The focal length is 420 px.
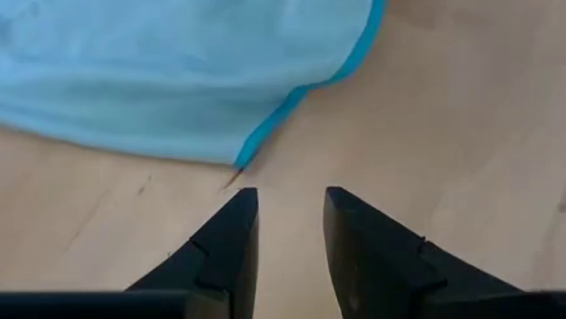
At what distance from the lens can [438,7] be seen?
0.25m

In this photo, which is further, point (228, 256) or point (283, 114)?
point (283, 114)

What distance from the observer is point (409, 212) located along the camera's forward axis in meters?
0.21

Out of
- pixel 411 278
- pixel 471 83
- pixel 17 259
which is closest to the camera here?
pixel 411 278

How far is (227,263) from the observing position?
0.07 m

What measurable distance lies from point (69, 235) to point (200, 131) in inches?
3.37

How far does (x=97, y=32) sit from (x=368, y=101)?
167mm

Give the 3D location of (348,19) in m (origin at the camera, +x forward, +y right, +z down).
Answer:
(0.246, 0.039, -0.083)

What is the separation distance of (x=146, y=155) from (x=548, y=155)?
0.21 metres

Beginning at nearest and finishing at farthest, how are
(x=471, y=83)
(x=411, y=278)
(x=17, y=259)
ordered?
(x=411, y=278)
(x=17, y=259)
(x=471, y=83)

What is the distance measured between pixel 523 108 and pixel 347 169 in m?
0.10

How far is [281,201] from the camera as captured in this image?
21.2 centimetres

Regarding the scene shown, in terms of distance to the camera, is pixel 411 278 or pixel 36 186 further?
pixel 36 186

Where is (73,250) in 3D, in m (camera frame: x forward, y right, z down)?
(0.202, -0.106, 0.046)

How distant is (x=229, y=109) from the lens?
8.94 inches

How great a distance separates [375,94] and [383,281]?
0.18 metres

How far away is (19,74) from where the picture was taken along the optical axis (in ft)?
0.76

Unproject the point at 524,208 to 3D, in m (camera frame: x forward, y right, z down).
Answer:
(0.213, 0.117, 0.023)

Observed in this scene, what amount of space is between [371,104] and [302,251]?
8.8cm

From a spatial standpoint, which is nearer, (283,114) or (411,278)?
(411,278)

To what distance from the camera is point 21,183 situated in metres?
0.21

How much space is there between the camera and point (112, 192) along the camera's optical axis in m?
0.21

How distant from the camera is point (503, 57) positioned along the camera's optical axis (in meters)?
0.24
